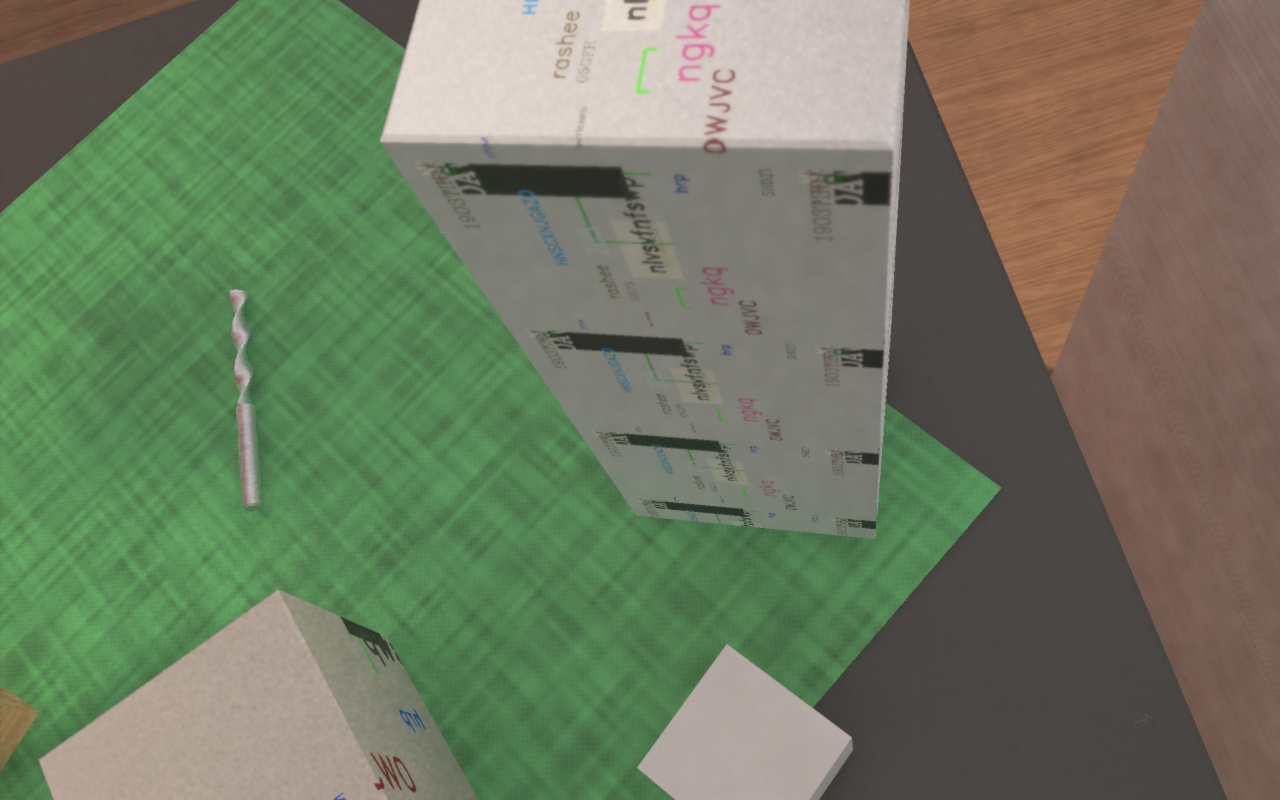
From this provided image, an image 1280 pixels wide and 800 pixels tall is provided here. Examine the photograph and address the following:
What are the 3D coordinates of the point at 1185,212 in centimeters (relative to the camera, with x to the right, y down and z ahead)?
(36.4, -12.5, 71.2)

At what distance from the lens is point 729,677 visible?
26.8 centimetres

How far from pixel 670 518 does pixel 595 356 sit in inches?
4.71

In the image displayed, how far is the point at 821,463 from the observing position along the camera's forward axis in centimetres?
25.6

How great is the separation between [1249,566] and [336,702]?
0.724m

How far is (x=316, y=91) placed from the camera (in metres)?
0.420

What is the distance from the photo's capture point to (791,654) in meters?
0.304

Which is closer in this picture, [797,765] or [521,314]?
[521,314]

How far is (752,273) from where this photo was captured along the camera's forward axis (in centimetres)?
17.3

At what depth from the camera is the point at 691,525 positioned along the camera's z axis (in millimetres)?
324

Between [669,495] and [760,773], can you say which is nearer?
[760,773]

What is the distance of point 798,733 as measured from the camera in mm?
260

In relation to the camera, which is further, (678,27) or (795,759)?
(795,759)

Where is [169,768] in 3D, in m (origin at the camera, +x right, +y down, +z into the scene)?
(-0.112, 0.088, 0.254)

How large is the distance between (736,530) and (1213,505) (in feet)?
2.047

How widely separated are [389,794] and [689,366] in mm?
123

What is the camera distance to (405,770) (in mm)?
265
